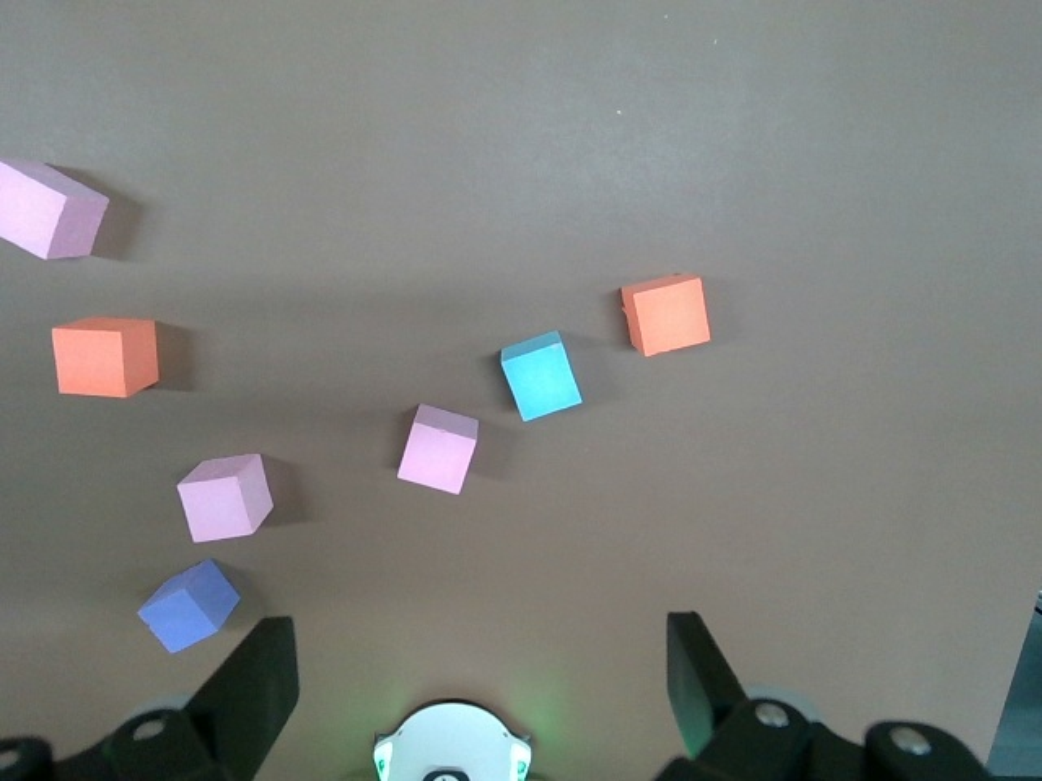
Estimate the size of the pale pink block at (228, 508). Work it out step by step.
True size ≈ 8.0 cm
Edge pixels: (216, 460), (235, 535)
Size in pixels = √((235 - 216)² + (535 - 460)²) = 77 px
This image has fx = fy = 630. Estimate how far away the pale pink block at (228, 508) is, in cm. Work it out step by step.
Distance from the camera = focal length · true size / size in pixels = 630 · 8.0 / 77 = 65.5 cm
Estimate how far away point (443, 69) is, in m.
0.555
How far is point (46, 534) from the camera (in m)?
0.670
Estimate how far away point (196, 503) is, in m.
0.599
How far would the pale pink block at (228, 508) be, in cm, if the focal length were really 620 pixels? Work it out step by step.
Distance from the camera = focal length · true size / size in pixels = 620 · 8.0 / 77 = 64.4 cm
